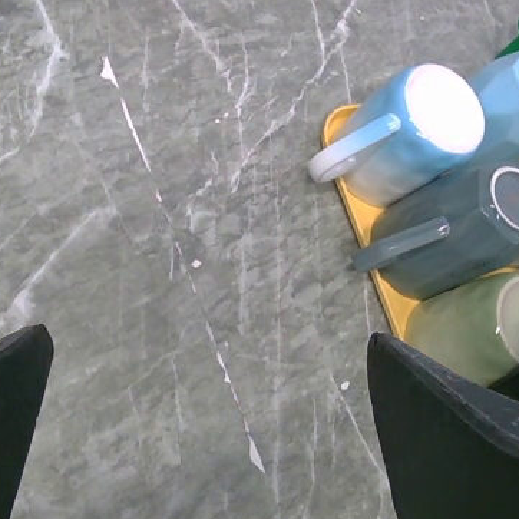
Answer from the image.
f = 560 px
Looking at the picture, what's the actual width of the mug at (420, 125) (inches)? A rough figure will do.
=> 3
Could you estimate how far the mug at (420, 125) is from the camera (inches)? A rough figure will do.
=> 15
camera to the yellow board distance pls
(in inches) A rough figure will do.
=> 18
